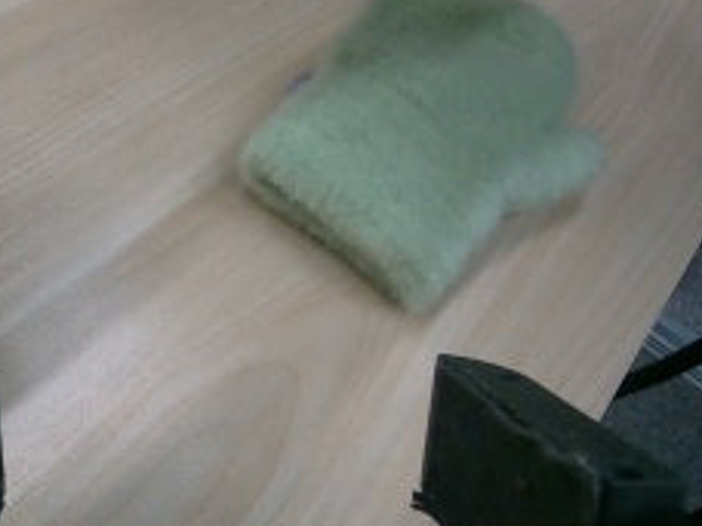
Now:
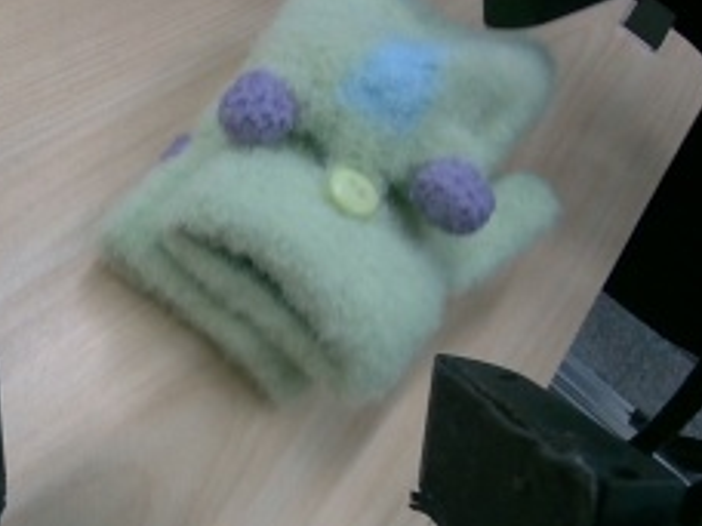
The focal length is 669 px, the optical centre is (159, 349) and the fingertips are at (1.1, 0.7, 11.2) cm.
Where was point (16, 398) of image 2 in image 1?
[171, 308]
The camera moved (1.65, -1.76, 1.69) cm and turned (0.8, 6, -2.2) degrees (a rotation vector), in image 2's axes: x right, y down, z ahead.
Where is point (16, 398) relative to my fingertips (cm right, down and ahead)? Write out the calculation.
Match in image 1: (171, 308)
Lens distortion: small
Corrected for the turn = (171, 308) rotated by (-0.8, -6, 2.2) degrees = (102, 316)
Parallax in x = 102 - 16 = 86 px
Pixels from centre = 102 - 159 = -57 px
Depth = (focal length × move right - pixels from centre × move ahead) / parallax = (669 × 1.65 - (-57) × 1.69) / 86 = (1103.85 - (-96.33)) / 86 = 1200.18 / 86 = 14.0 cm
Right of the camera = (x - centre x) × depth / focal length = (16 - 159) × 14.0 / 669 = -3.0 cm
Down from the camera = (y - centre y) × depth / focal length = (398 - 349) × 14.0 / 669 = 1.0 cm
From the fingertips = (right, down, depth) - fingertips = (-3.0, 1.0, 14.0) - (1.1, 0.7, 11.2) = (-4.1, 0.3, 2.8) cm
Between the fingers? no
